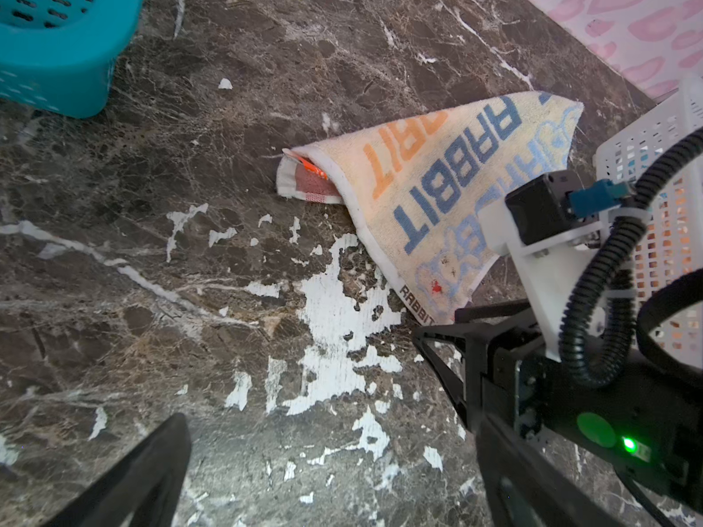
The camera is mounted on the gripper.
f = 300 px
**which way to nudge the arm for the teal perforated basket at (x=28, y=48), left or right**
Confirmed: left.

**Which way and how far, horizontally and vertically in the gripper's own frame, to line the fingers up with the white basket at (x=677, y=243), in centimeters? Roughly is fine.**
Shift 38 cm right and 4 cm down.

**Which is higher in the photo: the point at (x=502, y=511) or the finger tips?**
In the photo, the finger tips appear higher than the point at (x=502, y=511).

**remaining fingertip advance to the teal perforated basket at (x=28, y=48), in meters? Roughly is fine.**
Estimated 0.06 m.

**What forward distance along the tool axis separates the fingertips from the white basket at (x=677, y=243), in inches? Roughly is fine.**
Something like 9 in.

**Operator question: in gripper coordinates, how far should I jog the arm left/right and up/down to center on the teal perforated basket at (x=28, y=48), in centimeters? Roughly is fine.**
Go 10 cm left and 10 cm up.

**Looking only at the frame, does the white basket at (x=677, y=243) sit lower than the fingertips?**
No.

